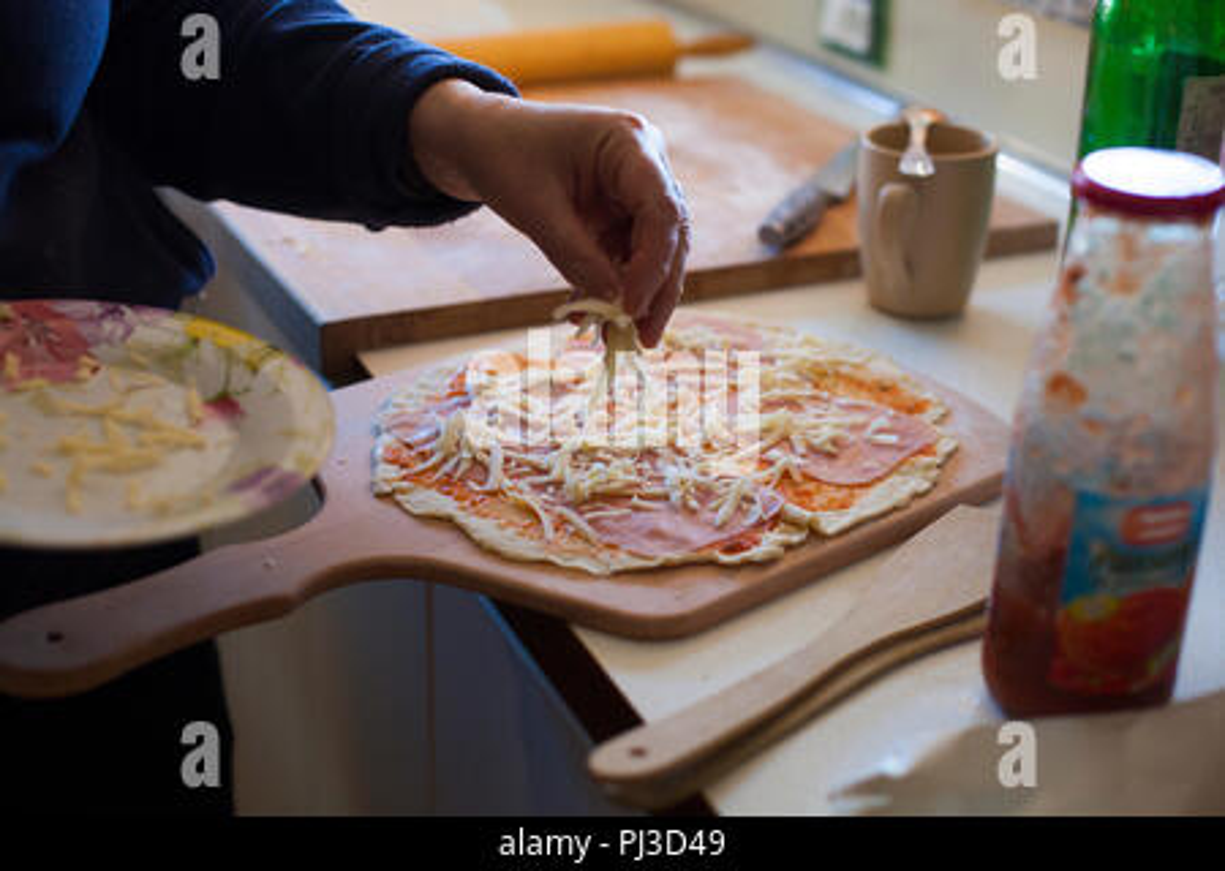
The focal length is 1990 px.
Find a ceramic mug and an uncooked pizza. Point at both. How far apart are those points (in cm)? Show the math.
Ceramic mug: at (924, 219), depth ≈ 111.7 cm
Uncooked pizza: at (660, 445), depth ≈ 98.7 cm
Offset in the image plane ≈ 19.7 cm
Depth offset = 111.7 - 98.7 = 13.0 cm
Total distance = sqrt(offset in the image plane^2 + depth offset^2) = sqrt(19.7^2 + 13.0^2) = 23.6 cm
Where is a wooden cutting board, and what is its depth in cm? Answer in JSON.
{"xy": [521, 281], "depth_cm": 115.2}
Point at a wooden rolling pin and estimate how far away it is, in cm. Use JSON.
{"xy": [589, 50], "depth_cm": 150.8}
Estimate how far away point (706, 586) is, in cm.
89.1
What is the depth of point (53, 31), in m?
0.91
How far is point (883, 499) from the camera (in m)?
0.94
